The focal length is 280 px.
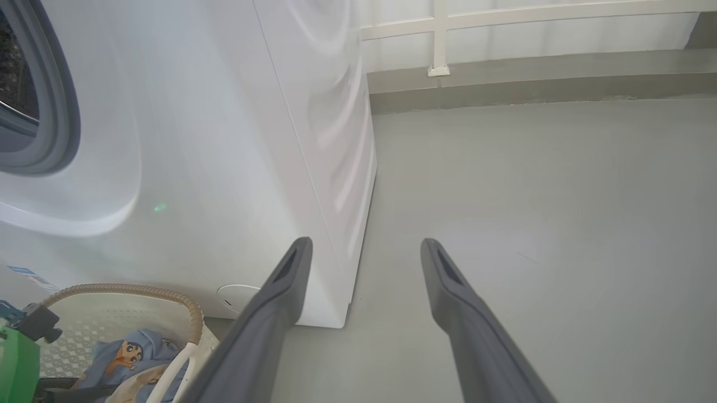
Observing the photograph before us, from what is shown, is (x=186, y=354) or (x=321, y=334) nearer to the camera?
(x=186, y=354)

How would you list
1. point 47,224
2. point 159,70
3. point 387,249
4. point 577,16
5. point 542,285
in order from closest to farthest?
point 159,70
point 47,224
point 542,285
point 387,249
point 577,16

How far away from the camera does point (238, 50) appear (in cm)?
16.2

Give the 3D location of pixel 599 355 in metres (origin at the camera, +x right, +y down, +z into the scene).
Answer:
(0.332, 0.181, 0.362)

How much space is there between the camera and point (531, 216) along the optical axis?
1.817ft

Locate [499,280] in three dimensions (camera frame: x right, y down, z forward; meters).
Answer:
(0.242, 0.097, 0.465)

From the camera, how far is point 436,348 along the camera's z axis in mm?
404

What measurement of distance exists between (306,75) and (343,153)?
147mm

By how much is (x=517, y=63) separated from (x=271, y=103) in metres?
1.091

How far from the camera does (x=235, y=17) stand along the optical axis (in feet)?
0.513

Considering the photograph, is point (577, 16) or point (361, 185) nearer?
point (361, 185)

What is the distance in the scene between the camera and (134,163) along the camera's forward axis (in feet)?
0.811

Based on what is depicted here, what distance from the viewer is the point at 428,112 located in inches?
37.08

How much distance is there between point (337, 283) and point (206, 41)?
0.981 feet

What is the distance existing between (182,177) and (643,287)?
2.116 feet

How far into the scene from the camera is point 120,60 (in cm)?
17.0

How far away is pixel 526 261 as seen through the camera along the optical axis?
0.483m
